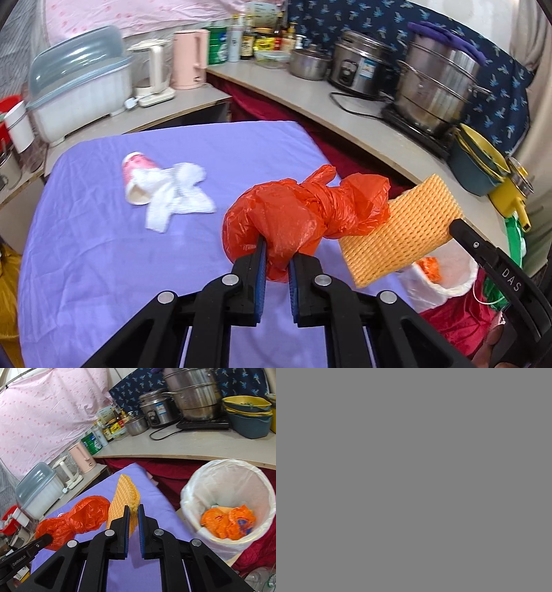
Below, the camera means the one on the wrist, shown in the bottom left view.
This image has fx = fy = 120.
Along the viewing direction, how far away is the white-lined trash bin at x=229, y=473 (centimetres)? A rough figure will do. 30
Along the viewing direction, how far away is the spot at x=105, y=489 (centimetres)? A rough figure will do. 53
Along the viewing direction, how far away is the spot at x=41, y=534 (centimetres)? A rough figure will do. 15
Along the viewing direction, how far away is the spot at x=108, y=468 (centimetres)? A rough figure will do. 85
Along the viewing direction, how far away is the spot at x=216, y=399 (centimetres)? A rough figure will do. 37
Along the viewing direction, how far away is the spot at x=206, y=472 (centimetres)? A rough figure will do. 32
